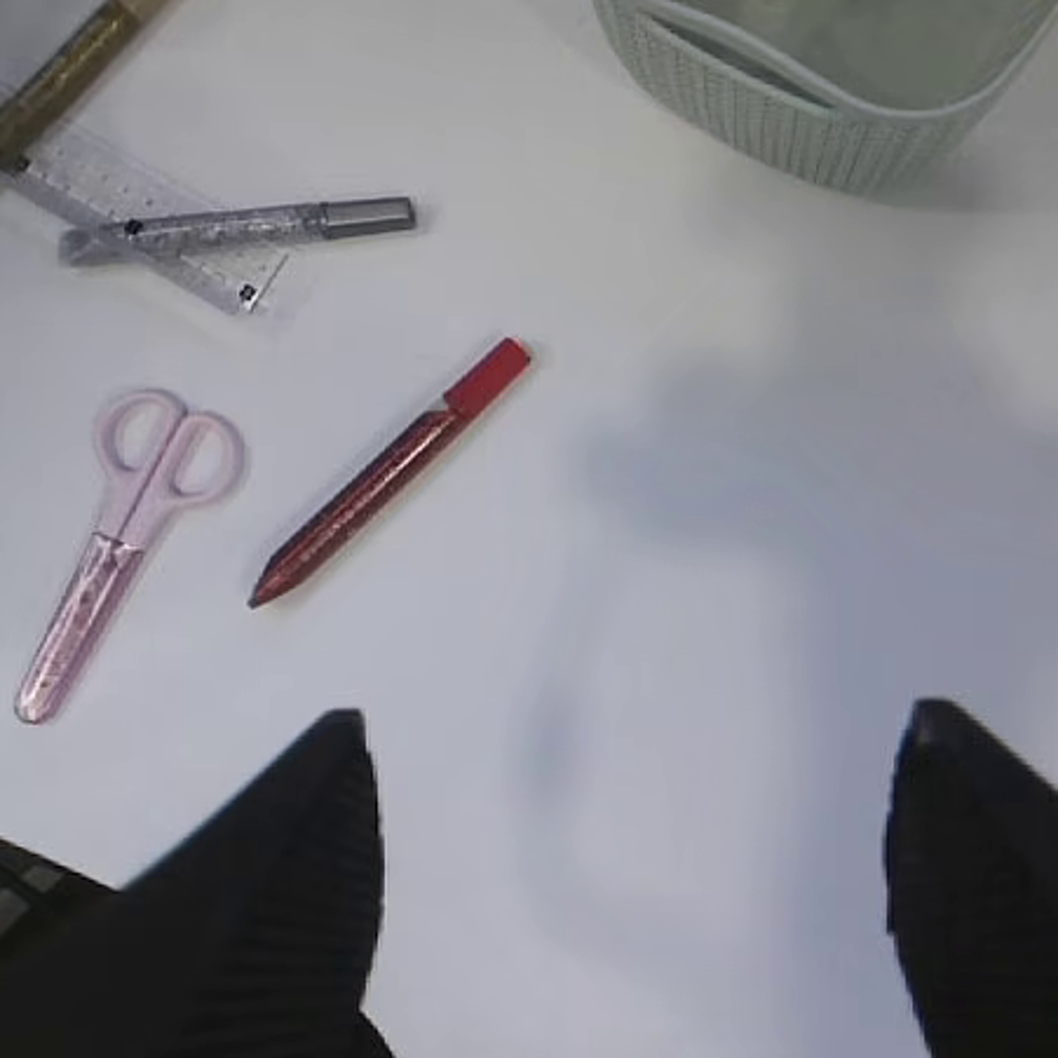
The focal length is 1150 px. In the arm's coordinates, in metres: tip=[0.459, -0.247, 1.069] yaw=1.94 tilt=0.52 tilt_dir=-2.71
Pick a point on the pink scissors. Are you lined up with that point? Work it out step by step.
Pink scissors: at (116, 543)
Going straight down, the gripper lands at: (643, 639)
Error right in the image ≈ -0.188 m
Error up in the image ≈ 0.036 m
Image right, in the arm's axes = (cos(yaw), sin(yaw)) = (cos(1.94), sin(1.94)) = (-0.361, 0.933)
Image up, in the arm's axes = (-sin(yaw), cos(yaw)) = (-0.933, -0.361)
Move = error right × image right + error up × image up = -0.188 × (-0.361, 0.933) + 0.036 × (-0.933, -0.361) = (0.034, -0.188) m
New position = tip + move = (0.459, -0.247) + (0.034, -0.188) = (0.493, -0.435) m
Distance to move = √(0.034² + (-0.188)²) = 0.191 m
Lined up (within 0.02 m)? 0.191 ≥ 0.02, so no
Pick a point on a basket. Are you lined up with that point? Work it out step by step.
Basket: at (824, 95)
Going straight down, the gripper lands at: (643, 639)
Error right in the image ≈ 0.055 m
Error up in the image ≈ 0.160 m
Image right, in the arm's axes = (cos(yaw), sin(yaw)) = (cos(1.94), sin(1.94)) = (-0.361, 0.933)
Image up, in the arm's axes = (-sin(yaw), cos(yaw)) = (-0.933, -0.361)
Move = error right × image right + error up × image up = 0.055 × (-0.361, 0.933) + 0.160 × (-0.933, -0.361) = (-0.169, -0.006) m
New position = tip + move = (0.459, -0.247) + (-0.169, -0.006) = (0.290, -0.253) m
Distance to move = √((-0.169)² + (-0.006)²) = 0.169 m
Lined up (within 0.02 m)? 0.169 ≥ 0.02, so no
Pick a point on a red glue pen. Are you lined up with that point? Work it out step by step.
Red glue pen: at (390, 475)
Going straight down, the gripper lands at: (643, 639)
Error right in the image ≈ -0.088 m
Error up in the image ≈ 0.059 m
Image right, in the arm's axes = (cos(yaw), sin(yaw)) = (cos(1.94), sin(1.94)) = (-0.361, 0.933)
Image up, in the arm's axes = (-sin(yaw), cos(yaw)) = (-0.933, -0.361)
Move = error right × image right + error up × image up = -0.088 × (-0.361, 0.933) + 0.059 × (-0.933, -0.361) = (-0.023, -0.103) m
New position = tip + move = (0.459, -0.247) + (-0.023, -0.103) = (0.436, -0.350) m
Distance to move = √((-0.023)² + (-0.103)²) = 0.106 m
Lined up (within 0.02 m)? 0.106 ≥ 0.02, so no
